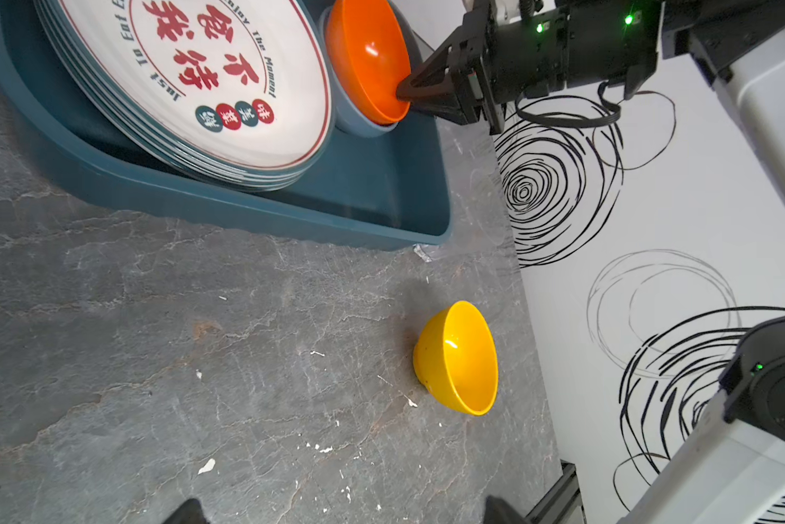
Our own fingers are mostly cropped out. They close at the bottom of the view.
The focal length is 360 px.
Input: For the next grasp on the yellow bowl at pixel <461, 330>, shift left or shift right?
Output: right
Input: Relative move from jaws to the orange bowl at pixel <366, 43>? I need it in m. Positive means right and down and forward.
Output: [+0.025, -0.152, +0.371]
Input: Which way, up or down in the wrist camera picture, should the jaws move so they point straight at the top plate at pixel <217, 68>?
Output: up
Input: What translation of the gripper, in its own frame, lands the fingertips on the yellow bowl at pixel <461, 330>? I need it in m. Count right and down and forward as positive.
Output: [+0.136, +0.115, +0.293]
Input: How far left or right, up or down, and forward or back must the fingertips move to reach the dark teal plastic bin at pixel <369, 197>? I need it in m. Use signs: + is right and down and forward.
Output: [+0.029, -0.016, +0.338]
